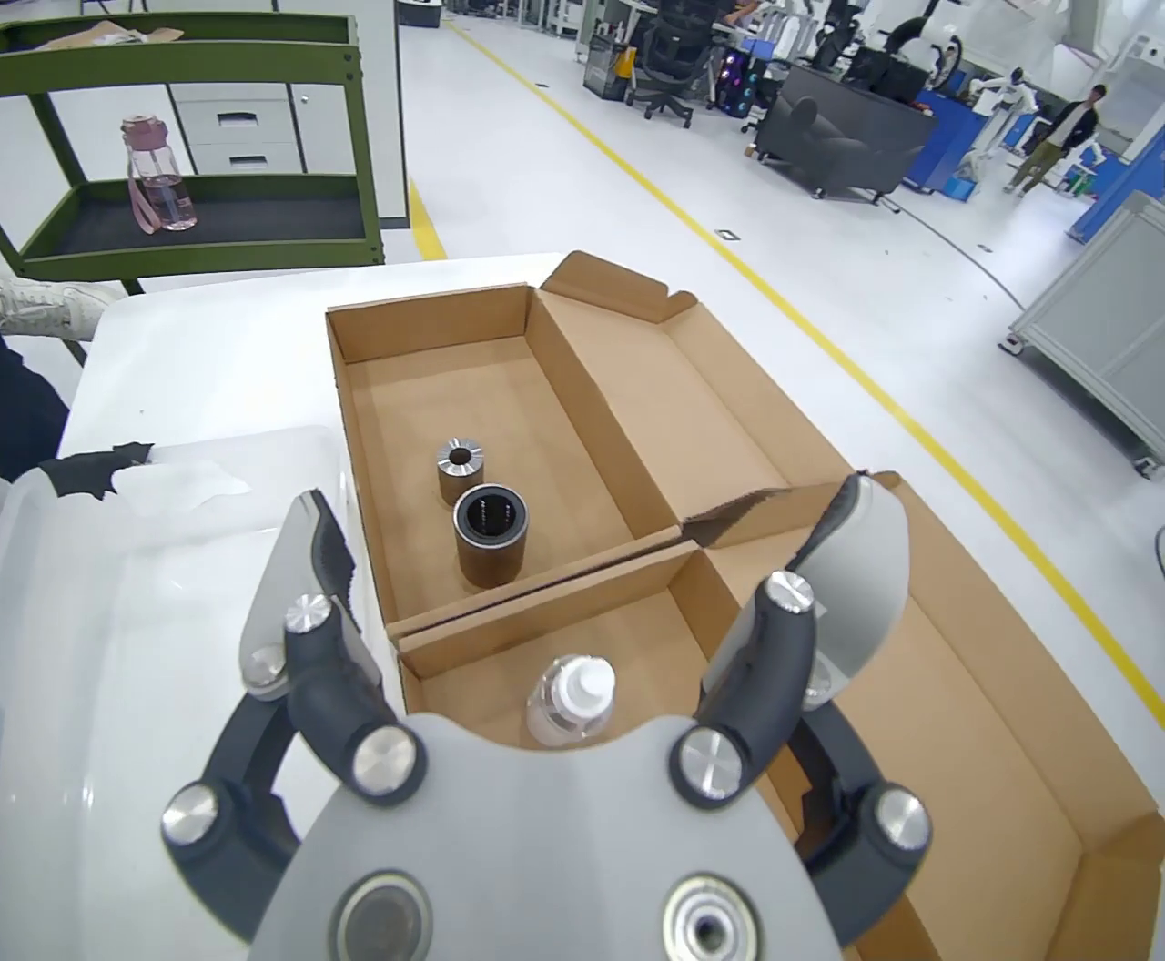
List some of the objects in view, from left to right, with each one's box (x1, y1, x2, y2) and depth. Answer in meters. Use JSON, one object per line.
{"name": "green utility cart", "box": [0, 13, 384, 291], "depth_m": 0.900}
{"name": "pink water bottle", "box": [121, 116, 198, 234], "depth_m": 0.817}
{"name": "gray metal cabinet", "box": [171, 84, 322, 175], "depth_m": 1.337}
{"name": "open cardboard box", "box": [328, 253, 848, 639], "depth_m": 0.382}
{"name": "metal cylinder", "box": [437, 438, 485, 506], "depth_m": 0.357}
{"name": "metal cylinder", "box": [453, 484, 529, 588], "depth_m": 0.314}
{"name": "clear plastic bottle", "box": [527, 654, 615, 747], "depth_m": 0.194}
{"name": "black office chair", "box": [625, 0, 719, 128], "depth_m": 2.941}

